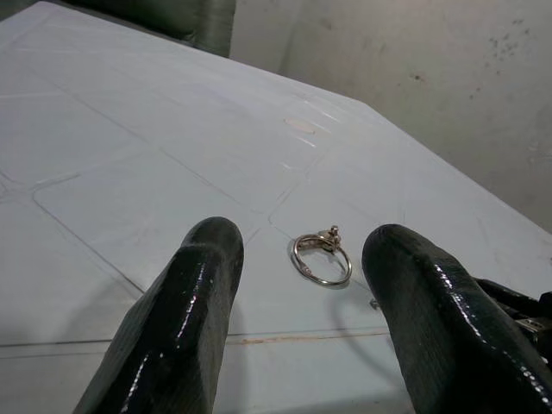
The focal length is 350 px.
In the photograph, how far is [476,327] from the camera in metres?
0.06

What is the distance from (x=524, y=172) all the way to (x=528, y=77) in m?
0.23

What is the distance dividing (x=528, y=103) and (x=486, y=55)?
0.17 m

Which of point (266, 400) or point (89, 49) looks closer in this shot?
point (266, 400)

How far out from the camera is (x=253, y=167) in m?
0.33

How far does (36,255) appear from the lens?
154mm

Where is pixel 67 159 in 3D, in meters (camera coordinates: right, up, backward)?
(-0.140, 0.030, -0.228)

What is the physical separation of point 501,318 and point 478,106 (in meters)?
1.00

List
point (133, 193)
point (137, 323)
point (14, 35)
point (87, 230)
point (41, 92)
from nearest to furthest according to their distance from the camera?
point (137, 323)
point (87, 230)
point (133, 193)
point (41, 92)
point (14, 35)

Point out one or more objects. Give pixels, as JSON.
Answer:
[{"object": "ring", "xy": [321, 257]}]

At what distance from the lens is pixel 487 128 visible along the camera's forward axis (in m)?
0.89

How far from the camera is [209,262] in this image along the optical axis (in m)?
0.07

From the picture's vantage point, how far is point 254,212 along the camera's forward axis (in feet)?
0.84

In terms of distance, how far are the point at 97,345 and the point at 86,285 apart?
0.103ft

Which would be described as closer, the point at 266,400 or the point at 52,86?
the point at 266,400

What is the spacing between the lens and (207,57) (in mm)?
731

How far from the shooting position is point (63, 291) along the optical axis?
0.474 ft

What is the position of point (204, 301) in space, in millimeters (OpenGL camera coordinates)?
(-14, -18, -65)
